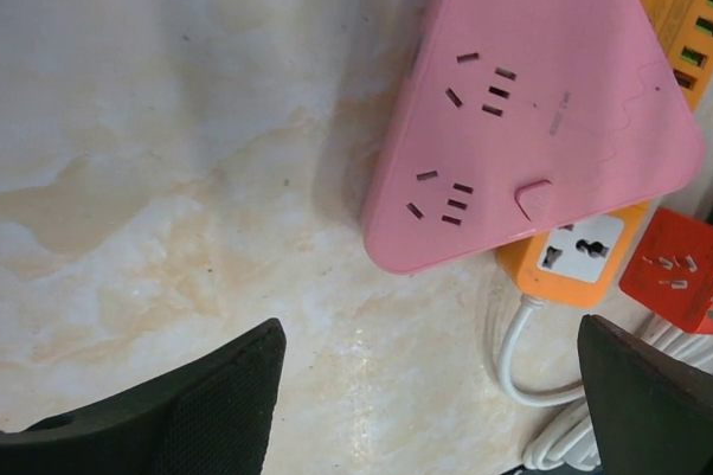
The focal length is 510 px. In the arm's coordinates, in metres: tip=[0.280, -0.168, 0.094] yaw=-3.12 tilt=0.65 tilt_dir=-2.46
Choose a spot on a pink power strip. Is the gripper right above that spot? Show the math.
Pink power strip: at (543, 132)
Where the gripper would land: (332, 228)
Offset right in the image ≈ 0.067 m
Offset up in the image ≈ 0.042 m
Image right, in the arm's axes = (cos(yaw), sin(yaw)) = (cos(-3.12), sin(-3.12)) = (-1.000, -0.022)
Image up, in the arm's axes = (-sin(yaw), cos(yaw)) = (0.022, -1.000)
Move = offset right · image right + offset up · image up = 0.067 · (-1.000, -0.022) + 0.042 · (0.022, -1.000) = (-0.066, -0.043) m
Goal = tip + move = (0.280, -0.168) + (-0.066, -0.043) = (0.214, -0.211) m
Length of the move = √((-0.066)² + (-0.043)²) = 0.079 m
Lined up (within 0.02 m)? 0.079 ≥ 0.02, so no
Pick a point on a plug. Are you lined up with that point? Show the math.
Plug: at (686, 252)
Where the gripper would land: (332, 228)
Offset right in the image ≈ 0.205 m
Offset up in the image ≈ -0.050 m
Image right, in the arm's axes = (cos(yaw), sin(yaw)) = (cos(-3.12), sin(-3.12)) = (-1.000, -0.022)
Image up, in the arm's axes = (-sin(yaw), cos(yaw)) = (0.022, -1.000)
Move = offset right · image right + offset up · image up = 0.205 · (-1.000, -0.022) + (-0.050) · (0.022, -1.000) = (-0.206, 0.045) m
Goal = tip + move = (0.280, -0.168) + (-0.206, 0.045) = (0.074, -0.123) m
Length of the move = √((-0.206)² + 0.045²) = 0.211 m
Lined up (within 0.02 m)? 0.211 ≥ 0.02, so no
